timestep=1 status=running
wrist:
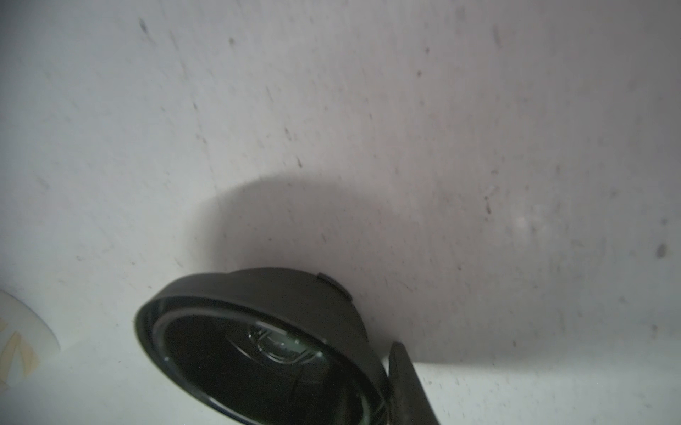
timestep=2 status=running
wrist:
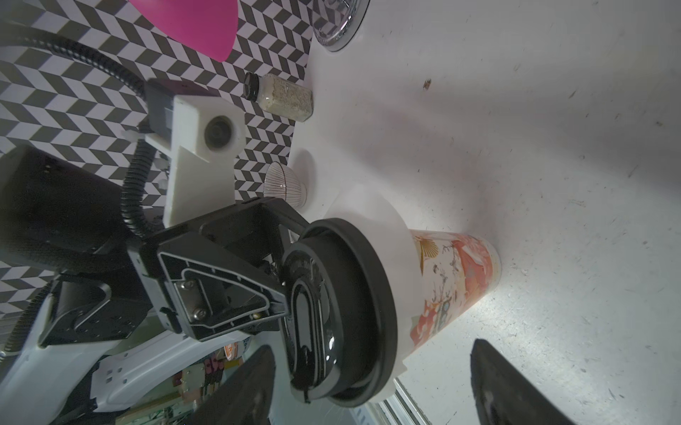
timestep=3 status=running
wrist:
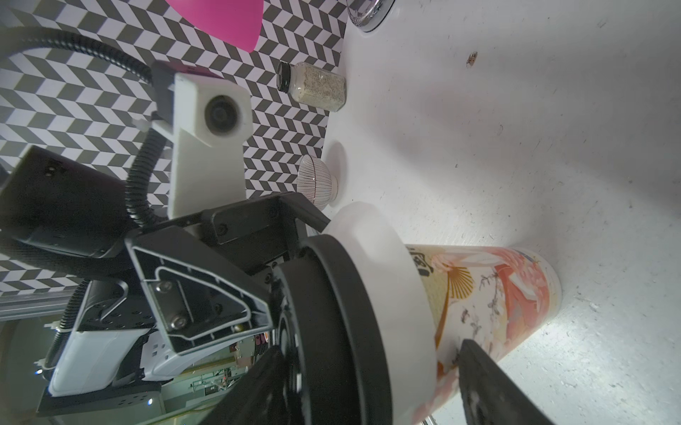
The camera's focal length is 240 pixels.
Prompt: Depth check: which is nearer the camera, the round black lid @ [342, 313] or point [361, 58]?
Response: Closer: the round black lid @ [342, 313]

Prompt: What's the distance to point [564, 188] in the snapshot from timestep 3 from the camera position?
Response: That's 6.7 inches.

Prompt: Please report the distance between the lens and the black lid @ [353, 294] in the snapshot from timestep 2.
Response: Close to 3.9 inches.

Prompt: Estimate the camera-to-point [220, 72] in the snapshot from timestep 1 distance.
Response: Somewhere near 2.7 inches.

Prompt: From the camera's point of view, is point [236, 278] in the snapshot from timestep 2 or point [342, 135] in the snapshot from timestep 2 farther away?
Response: Probably point [342, 135] in the snapshot from timestep 2.

